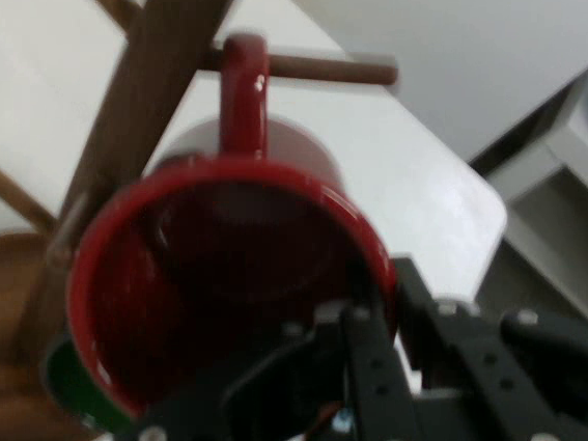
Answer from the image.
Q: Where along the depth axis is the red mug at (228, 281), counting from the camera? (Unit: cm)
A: Roughly 24.6 centimetres from the viewpoint.
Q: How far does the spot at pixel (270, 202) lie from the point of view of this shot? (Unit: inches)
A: Somewhere near 9.1 inches.
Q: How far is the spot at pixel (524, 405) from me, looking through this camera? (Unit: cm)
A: The camera is 10.4 centimetres from the spot at pixel (524, 405).
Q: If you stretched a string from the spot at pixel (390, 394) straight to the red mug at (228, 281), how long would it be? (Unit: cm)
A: roughly 14.3 centimetres
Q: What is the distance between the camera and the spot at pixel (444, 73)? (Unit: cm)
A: It's about 93.5 centimetres away.
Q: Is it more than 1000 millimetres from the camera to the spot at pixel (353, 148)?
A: No
